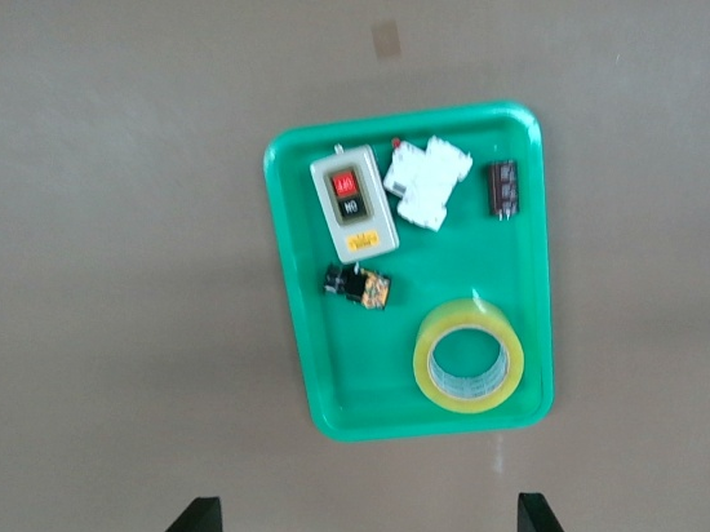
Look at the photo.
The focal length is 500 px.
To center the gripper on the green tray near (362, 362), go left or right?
left

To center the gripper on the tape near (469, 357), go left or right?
right

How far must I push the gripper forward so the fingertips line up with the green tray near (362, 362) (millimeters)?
396

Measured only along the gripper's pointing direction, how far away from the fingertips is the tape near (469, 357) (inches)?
15.3

